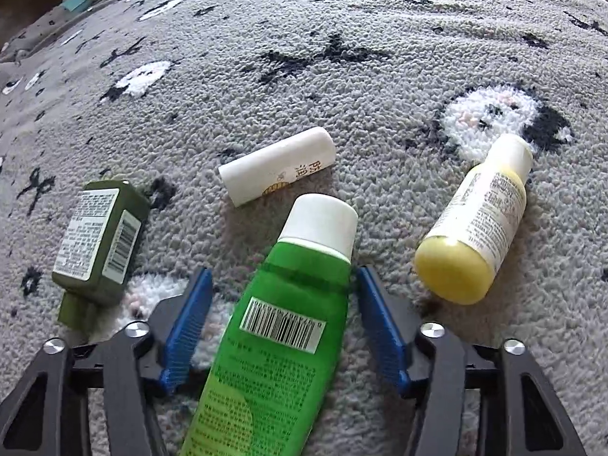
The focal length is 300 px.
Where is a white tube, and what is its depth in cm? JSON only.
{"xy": [278, 166], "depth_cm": 13.2}
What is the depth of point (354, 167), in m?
0.14
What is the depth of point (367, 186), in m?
0.13
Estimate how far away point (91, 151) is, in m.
0.22
